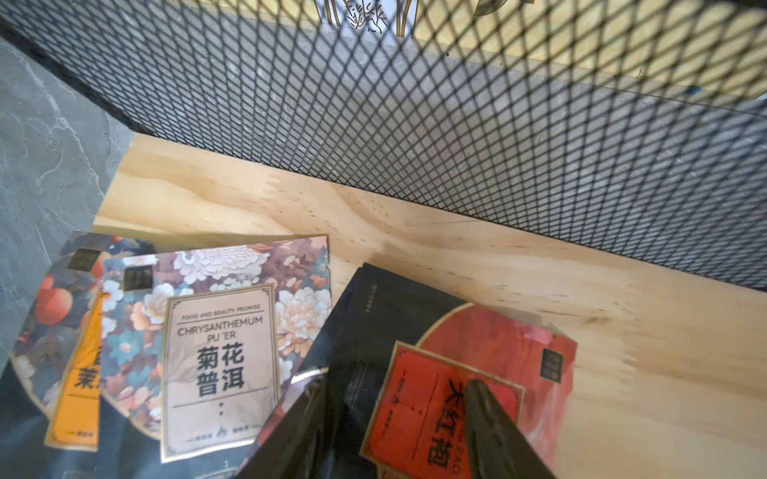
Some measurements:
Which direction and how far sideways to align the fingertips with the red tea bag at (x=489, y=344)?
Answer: right: 3.4 centimetres
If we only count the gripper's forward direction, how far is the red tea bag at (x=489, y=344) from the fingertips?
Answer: roughly 0.8 centimetres
